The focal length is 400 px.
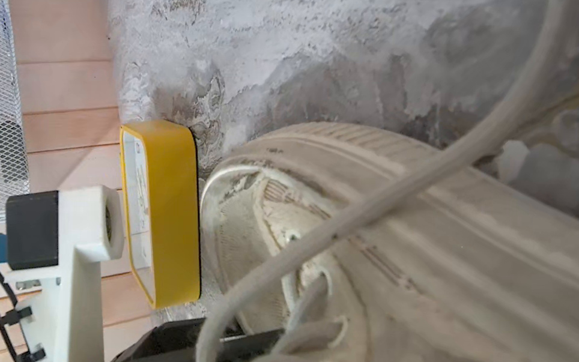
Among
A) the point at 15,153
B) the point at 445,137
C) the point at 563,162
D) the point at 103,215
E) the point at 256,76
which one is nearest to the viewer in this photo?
the point at 563,162

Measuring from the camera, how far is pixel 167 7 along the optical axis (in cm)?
33.2

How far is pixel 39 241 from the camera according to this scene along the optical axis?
0.155m

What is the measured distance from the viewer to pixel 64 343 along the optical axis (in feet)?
0.484

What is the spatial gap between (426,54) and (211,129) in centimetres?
17.3

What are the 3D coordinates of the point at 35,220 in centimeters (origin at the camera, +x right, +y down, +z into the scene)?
(-11.2, 1.6, 15.6)

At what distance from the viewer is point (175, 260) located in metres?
0.317

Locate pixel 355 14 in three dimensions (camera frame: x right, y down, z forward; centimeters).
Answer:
(2.2, -5.9, 16.7)

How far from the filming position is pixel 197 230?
1.056ft

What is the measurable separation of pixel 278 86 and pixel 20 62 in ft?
1.559

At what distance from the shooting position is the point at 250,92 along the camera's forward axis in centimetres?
23.6

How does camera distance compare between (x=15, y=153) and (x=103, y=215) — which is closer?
(x=103, y=215)

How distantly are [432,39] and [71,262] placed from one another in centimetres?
15.6

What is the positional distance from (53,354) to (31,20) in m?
0.527

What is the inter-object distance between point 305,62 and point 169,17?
19.3 cm

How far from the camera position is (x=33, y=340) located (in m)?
0.160

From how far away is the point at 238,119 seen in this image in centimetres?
25.2

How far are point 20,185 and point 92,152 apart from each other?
0.127m

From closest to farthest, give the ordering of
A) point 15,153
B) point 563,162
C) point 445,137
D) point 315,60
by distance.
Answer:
point 563,162
point 445,137
point 315,60
point 15,153

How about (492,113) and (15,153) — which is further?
(15,153)

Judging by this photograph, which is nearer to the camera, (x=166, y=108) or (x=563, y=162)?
(x=563, y=162)

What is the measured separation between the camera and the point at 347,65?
0.567 feet

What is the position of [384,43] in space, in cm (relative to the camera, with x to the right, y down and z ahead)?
(3.1, -4.5, 15.7)
